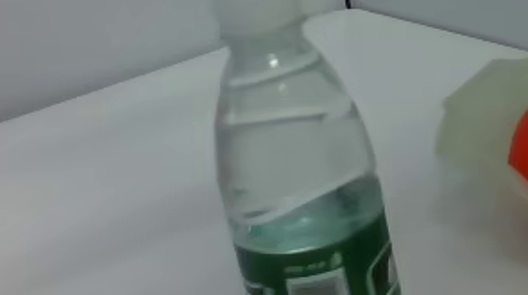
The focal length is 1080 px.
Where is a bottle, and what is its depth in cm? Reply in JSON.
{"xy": [310, 238], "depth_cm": 38.4}
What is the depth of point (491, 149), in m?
0.57
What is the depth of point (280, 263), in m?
0.39
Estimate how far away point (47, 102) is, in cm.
94.8
